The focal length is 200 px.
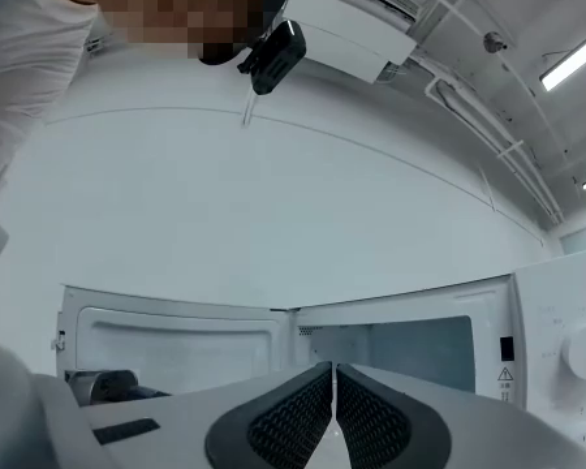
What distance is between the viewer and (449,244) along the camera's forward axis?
1130 mm

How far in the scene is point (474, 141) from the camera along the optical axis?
2128 millimetres

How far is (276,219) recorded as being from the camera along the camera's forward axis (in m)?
0.890

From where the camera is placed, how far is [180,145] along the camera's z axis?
95.3 cm

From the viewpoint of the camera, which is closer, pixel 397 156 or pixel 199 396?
pixel 199 396

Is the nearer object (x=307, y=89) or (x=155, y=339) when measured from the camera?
(x=155, y=339)

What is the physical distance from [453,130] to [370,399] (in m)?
3.264

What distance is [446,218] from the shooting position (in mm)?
1231

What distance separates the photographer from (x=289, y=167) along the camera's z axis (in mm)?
1034

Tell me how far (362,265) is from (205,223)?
28.40 inches

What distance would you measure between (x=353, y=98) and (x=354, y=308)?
192.3cm

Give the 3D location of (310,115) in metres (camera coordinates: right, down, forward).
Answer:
(0.093, -0.818, 1.284)

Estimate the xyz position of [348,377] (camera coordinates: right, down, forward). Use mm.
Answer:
(24, 68, 77)

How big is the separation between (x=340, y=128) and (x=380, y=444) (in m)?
1.533

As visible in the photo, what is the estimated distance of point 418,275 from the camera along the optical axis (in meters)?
0.949

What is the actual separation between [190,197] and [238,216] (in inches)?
9.12

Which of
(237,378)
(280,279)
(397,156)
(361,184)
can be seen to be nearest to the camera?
(237,378)

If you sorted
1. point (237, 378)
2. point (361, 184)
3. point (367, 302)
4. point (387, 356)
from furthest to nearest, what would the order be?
point (361, 184)
point (387, 356)
point (237, 378)
point (367, 302)

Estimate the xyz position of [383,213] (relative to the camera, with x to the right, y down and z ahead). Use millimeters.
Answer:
(514, -136, 1064)

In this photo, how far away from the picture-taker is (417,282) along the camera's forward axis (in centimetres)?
92.9

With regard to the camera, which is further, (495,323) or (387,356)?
(387,356)

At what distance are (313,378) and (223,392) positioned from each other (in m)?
0.042

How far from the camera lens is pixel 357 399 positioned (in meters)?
0.068
